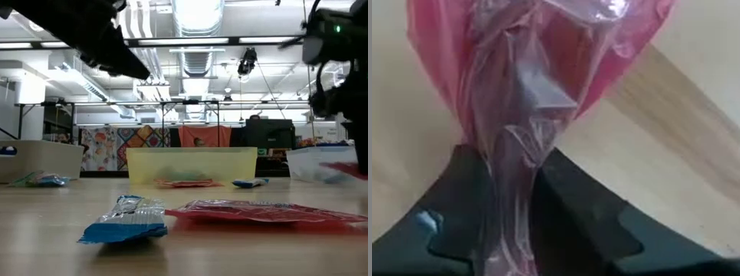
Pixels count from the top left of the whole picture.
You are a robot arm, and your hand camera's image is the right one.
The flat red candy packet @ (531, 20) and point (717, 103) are 2.3 in apart.
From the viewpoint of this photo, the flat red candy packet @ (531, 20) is 4.0 in away.
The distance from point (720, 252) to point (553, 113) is 2.9 in.
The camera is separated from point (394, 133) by 4.9 in.
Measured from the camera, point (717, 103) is 5.3 in away.
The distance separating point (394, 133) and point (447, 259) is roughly 2.9 in.
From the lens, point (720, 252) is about 5.8 in away.
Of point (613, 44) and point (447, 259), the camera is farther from point (613, 44).
